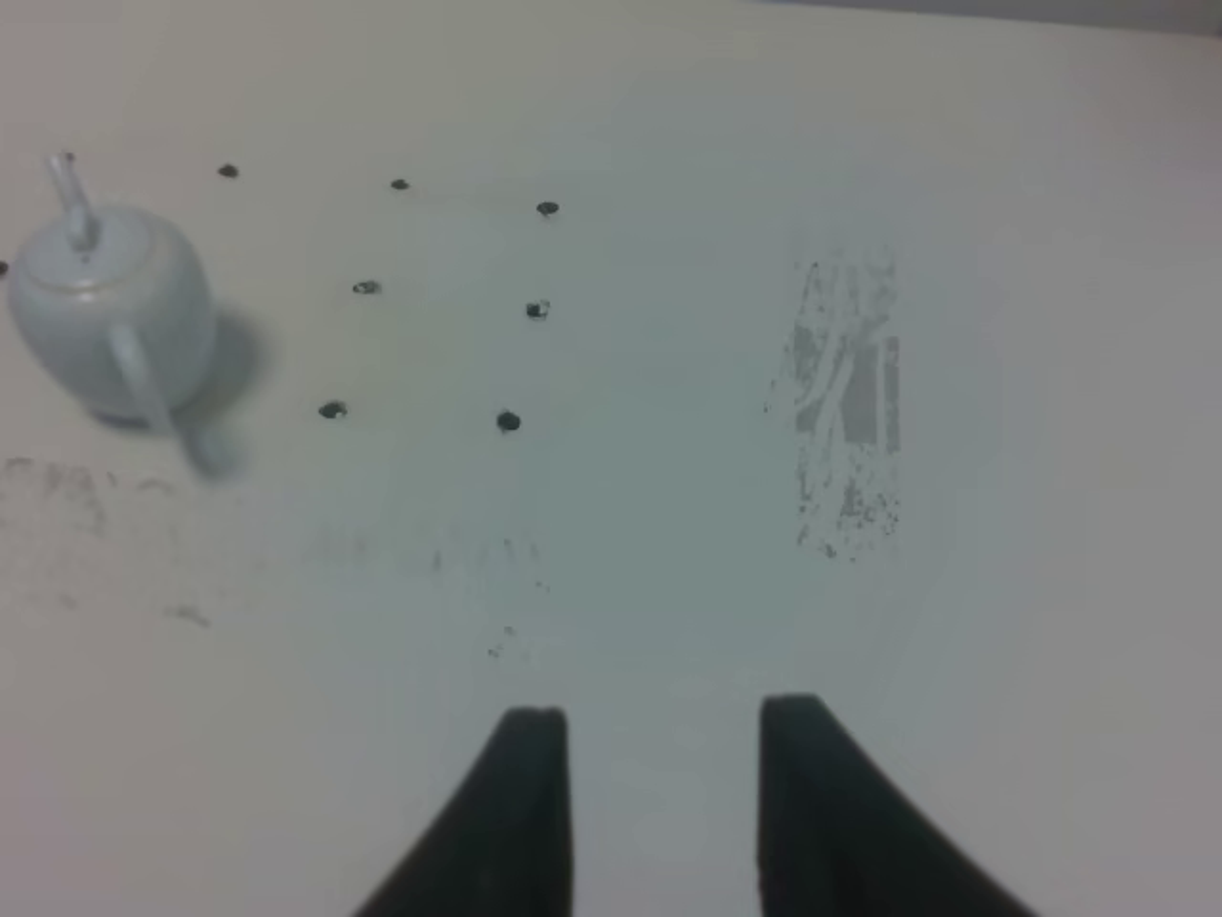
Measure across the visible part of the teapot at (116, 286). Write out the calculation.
True size ≈ 7.2 cm
Endpoints: (57, 381), (160, 217)
Size in pixels = √((160 - 57)² + (381 - 217)²) = 194 px
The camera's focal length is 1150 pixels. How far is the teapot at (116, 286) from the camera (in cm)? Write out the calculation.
Distance from the camera = focal length × true size / size in pixels = 1150 × 7.2 / 194 = 42.7 cm
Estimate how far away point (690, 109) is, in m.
0.611
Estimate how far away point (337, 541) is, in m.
0.432
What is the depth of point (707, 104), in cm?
61.5
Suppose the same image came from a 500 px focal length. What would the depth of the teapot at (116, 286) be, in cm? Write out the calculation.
Distance from the camera = focal length × true size / size in pixels = 500 × 7.2 / 194 = 18.6 cm
